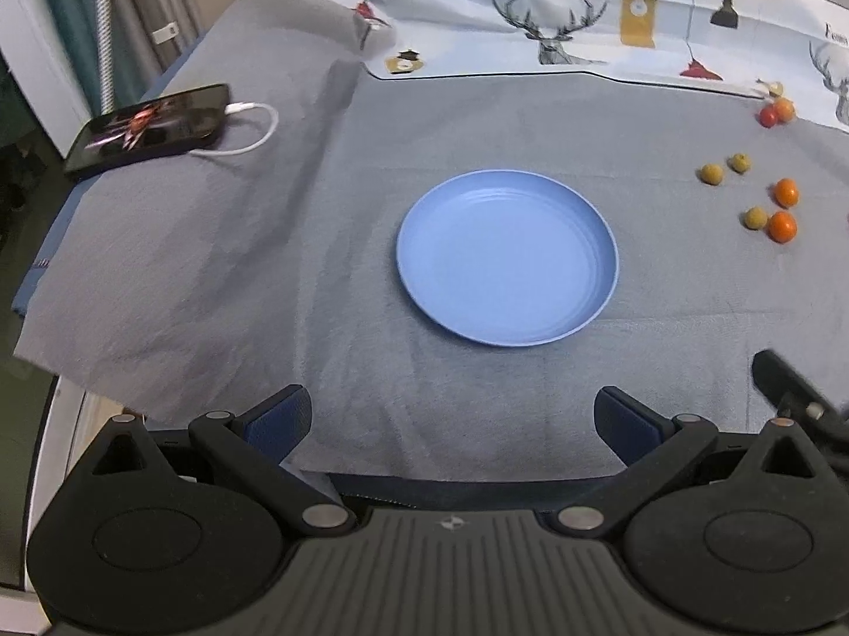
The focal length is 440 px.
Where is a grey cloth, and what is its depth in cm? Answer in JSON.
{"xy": [199, 285], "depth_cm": 26.0}
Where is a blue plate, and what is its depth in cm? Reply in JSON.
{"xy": [508, 259], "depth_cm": 39.1}
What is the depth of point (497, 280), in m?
0.38
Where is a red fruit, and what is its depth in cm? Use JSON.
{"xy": [768, 116], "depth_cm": 50.3}
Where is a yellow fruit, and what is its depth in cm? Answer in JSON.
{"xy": [710, 174], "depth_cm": 44.3}
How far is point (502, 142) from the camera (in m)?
0.49
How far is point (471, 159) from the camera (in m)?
0.47
